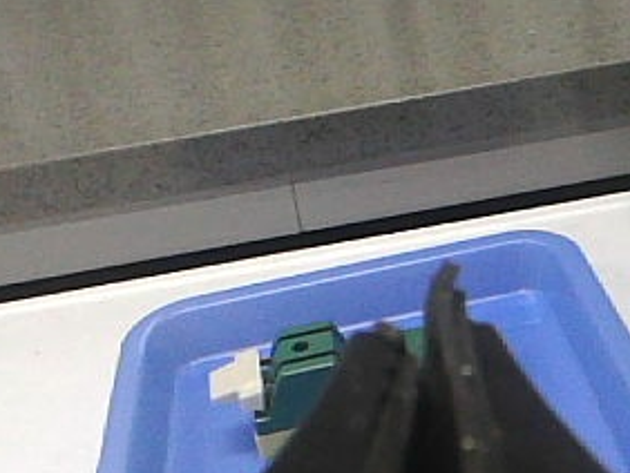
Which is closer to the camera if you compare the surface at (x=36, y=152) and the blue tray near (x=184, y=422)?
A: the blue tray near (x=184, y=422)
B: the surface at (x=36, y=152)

A: the blue tray near (x=184, y=422)

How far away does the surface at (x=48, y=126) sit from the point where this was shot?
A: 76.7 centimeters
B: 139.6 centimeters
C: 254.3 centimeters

A: 76.7 centimeters

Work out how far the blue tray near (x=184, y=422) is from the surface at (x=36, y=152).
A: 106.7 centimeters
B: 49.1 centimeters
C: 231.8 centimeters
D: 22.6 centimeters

D: 22.6 centimeters

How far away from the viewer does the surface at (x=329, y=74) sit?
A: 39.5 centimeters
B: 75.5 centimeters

B: 75.5 centimeters

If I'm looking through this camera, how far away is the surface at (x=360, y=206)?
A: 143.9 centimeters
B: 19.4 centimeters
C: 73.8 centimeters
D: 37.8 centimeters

C: 73.8 centimeters

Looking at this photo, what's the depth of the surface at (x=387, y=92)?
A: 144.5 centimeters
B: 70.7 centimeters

B: 70.7 centimeters

